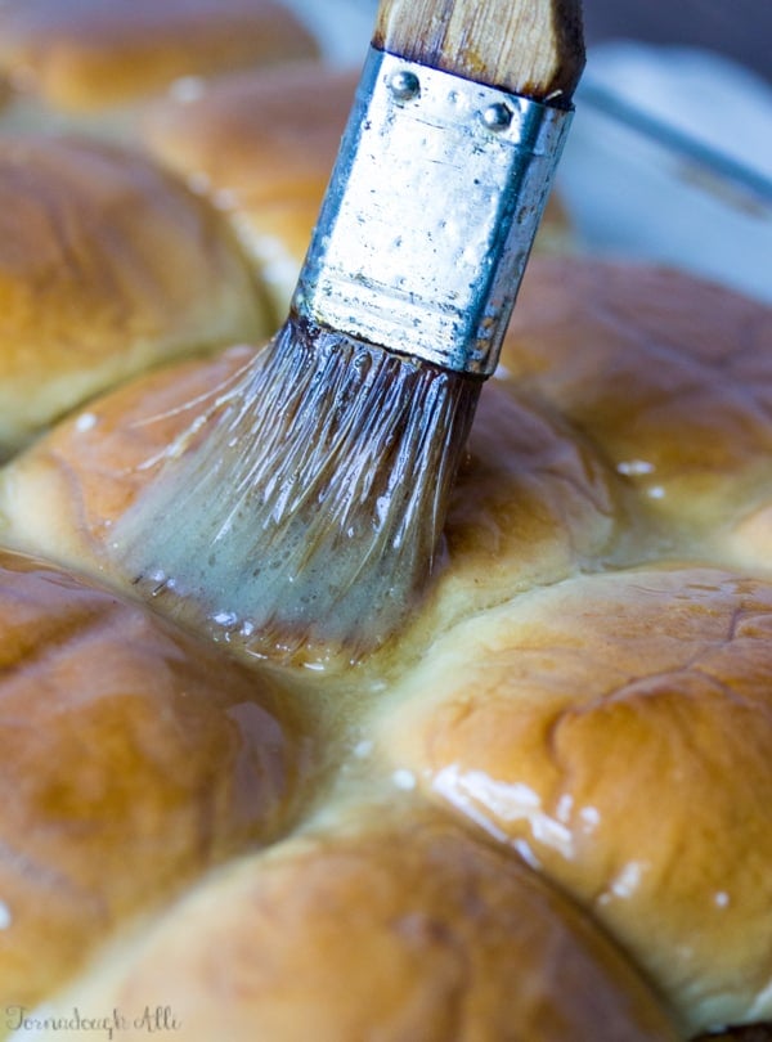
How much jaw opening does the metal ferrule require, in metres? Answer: 0.023 meters
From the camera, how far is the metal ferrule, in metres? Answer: 0.220 meters
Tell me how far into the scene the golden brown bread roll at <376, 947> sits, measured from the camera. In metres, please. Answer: 0.194 meters
